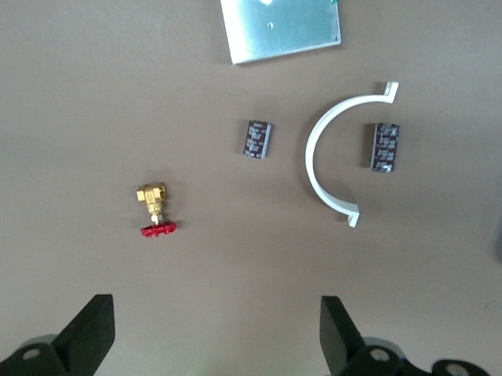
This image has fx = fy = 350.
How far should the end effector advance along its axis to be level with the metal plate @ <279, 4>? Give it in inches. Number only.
10.1
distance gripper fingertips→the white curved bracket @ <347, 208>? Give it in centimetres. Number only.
36.4
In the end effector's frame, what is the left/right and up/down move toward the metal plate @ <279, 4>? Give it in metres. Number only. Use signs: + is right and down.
+0.056, -0.244
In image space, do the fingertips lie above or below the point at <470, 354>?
above
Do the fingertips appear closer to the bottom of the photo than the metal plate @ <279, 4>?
yes
